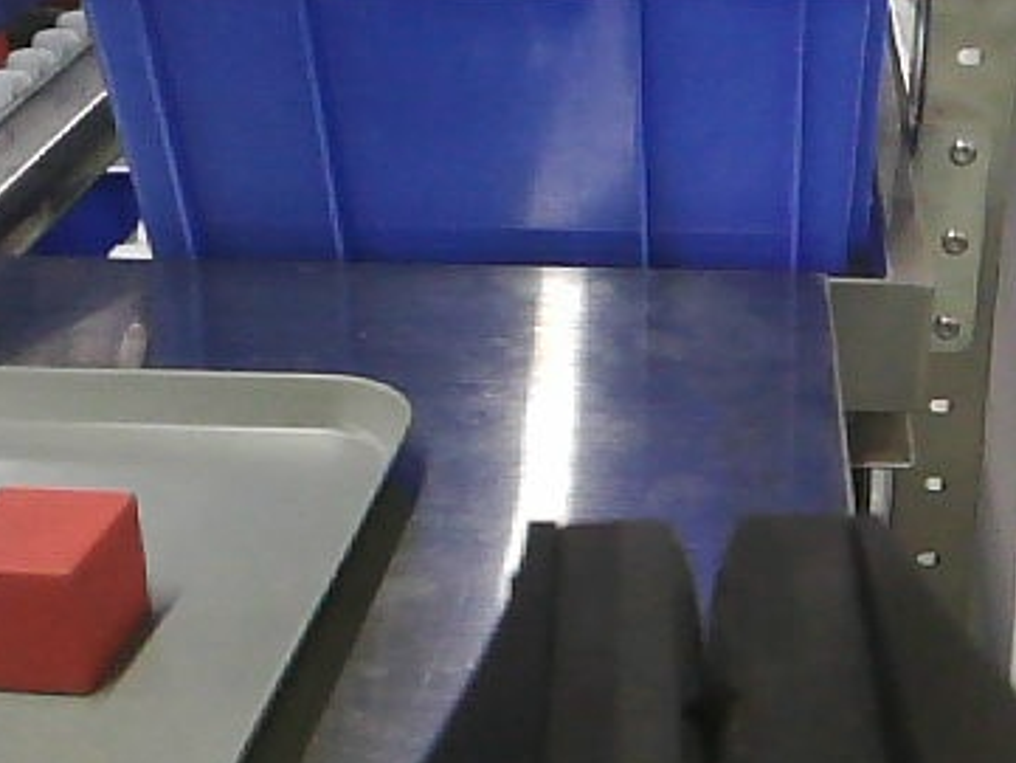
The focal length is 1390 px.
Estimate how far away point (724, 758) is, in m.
0.084
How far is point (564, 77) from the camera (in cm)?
56.9
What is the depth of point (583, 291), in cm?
57.3
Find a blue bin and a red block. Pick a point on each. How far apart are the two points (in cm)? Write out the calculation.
Blue bin: pixel (555, 12), depth ≈ 55.5 cm
Red block: pixel (37, 584), depth ≈ 32.2 cm
Offset across the image ≈ 19.3 cm
Depth offset = 55.5 − 32.2 = 23.3 cm
Straight-line distance = √(offset across the image² + depth offset²) = √(19.3² + 23.3²) = 30.3 cm
